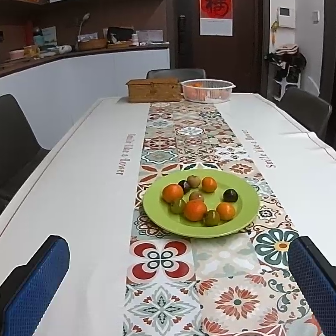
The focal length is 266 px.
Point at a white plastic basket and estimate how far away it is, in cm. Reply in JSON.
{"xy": [208, 90], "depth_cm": 118.9}
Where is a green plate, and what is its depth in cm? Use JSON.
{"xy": [242, 210], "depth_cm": 47.1}
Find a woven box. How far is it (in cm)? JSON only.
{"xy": [155, 90], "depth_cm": 123.0}
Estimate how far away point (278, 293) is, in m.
0.314
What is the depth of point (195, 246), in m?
0.410
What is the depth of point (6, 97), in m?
1.091
